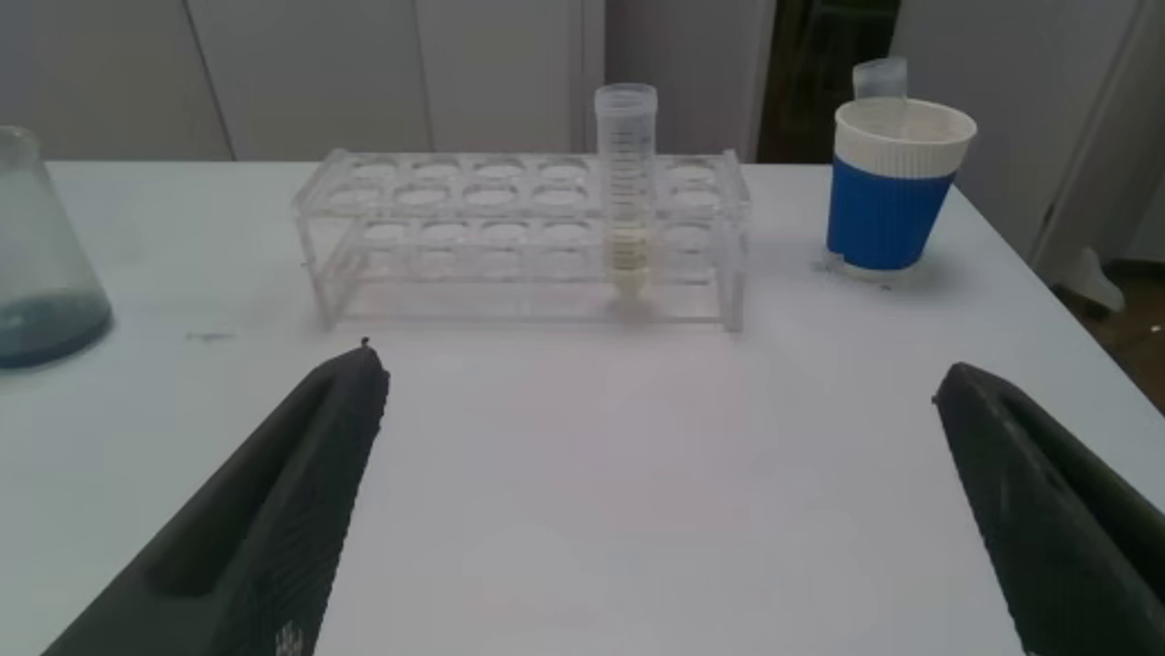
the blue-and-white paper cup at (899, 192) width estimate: 62 millimeters
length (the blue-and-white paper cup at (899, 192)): 103 millimeters
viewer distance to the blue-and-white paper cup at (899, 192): 413 millimeters
